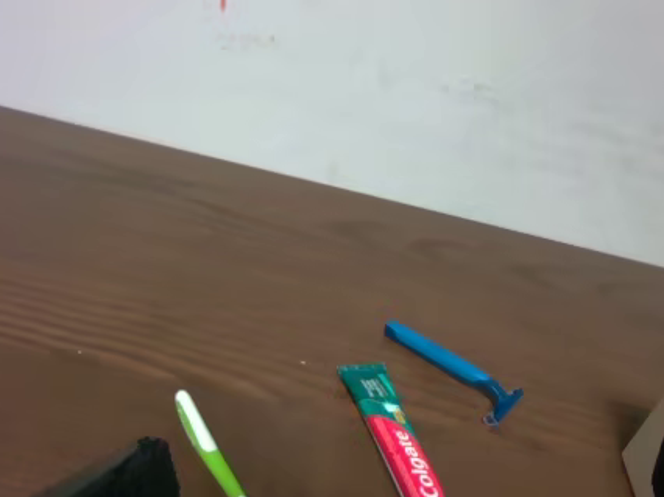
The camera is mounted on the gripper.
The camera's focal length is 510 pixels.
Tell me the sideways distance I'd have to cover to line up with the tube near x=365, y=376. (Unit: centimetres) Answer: left 2.4 cm
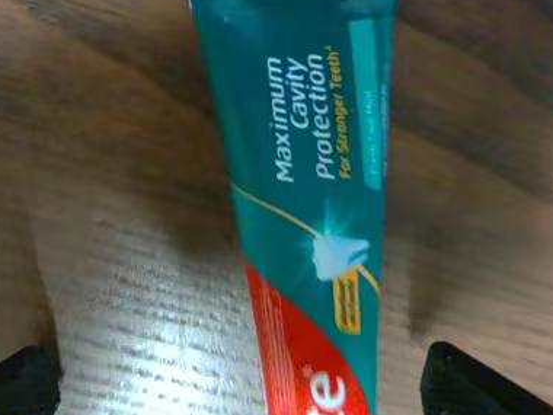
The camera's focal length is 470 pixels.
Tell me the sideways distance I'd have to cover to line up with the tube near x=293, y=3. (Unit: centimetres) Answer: right 1.1 cm
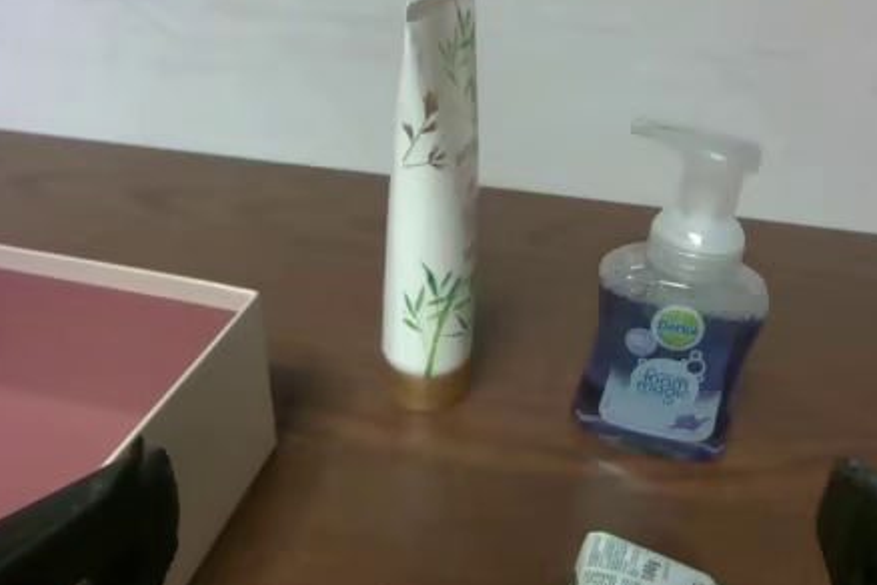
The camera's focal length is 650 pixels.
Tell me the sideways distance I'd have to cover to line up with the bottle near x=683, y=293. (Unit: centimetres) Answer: right 8.2 cm
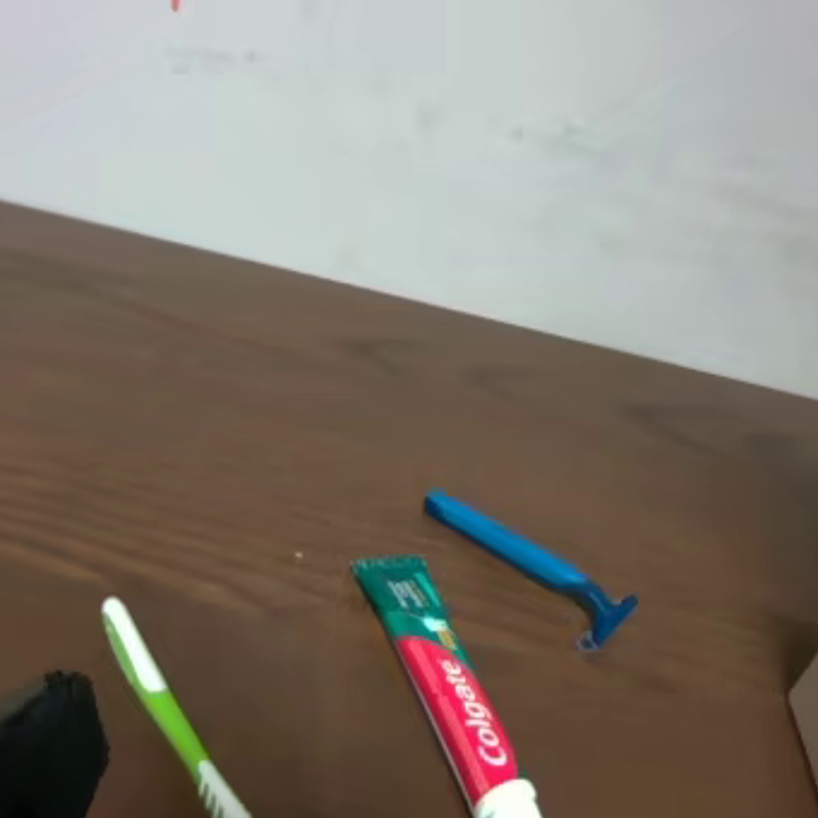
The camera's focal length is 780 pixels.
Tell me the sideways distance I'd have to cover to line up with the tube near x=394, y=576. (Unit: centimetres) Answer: left 2.4 cm
